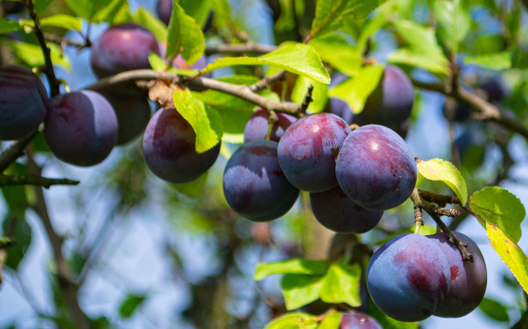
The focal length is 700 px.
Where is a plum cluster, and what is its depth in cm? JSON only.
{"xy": [319, 170], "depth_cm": 33.2}
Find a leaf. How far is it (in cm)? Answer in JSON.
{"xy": [282, 60], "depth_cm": 35.4}
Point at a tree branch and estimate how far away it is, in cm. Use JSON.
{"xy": [197, 82], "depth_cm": 37.5}
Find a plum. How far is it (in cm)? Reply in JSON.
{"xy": [376, 168], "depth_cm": 31.1}
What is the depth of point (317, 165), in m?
0.330
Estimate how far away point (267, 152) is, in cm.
35.7
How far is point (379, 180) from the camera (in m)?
0.310
